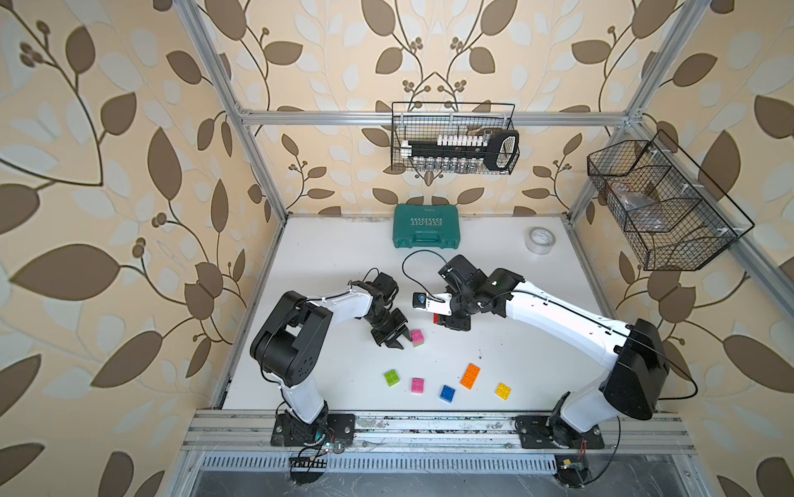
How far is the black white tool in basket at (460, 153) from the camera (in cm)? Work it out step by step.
Edge pixels: (459, 134), (461, 172)
Actual span ≈ 11.2 cm
Apparent span = √((461 - 459)² + (172 - 134)²) = 38 px
Focal length ≈ 300 px
Depth = focal length · actual span / apparent span = 300 · 11.2 / 38 = 88.4 cm
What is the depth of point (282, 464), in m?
0.718
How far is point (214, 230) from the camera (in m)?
0.858
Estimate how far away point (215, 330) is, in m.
0.865
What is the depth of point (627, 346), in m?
0.439
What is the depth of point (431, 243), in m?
1.115
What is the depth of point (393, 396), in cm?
83.4
